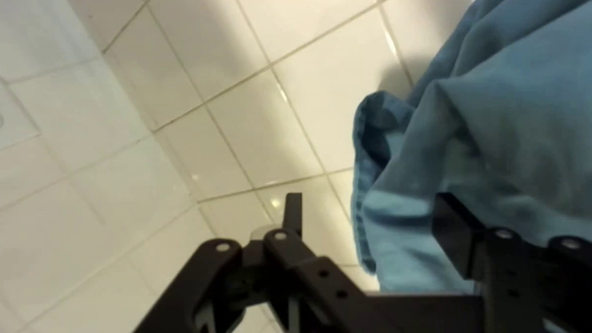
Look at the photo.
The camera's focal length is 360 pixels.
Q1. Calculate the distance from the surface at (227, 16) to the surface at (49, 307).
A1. 13.7 inches.

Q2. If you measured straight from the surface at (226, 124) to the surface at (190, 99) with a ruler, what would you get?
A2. 2.1 inches.

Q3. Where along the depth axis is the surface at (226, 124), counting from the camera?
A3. 15.5 inches.

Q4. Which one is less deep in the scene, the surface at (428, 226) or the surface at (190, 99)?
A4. The surface at (428, 226).

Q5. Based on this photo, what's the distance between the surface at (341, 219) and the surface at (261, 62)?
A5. 6.7 inches.

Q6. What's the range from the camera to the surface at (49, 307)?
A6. 15.1 inches.

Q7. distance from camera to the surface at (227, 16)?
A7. 12.6 inches.

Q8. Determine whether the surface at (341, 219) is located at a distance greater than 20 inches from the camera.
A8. No.

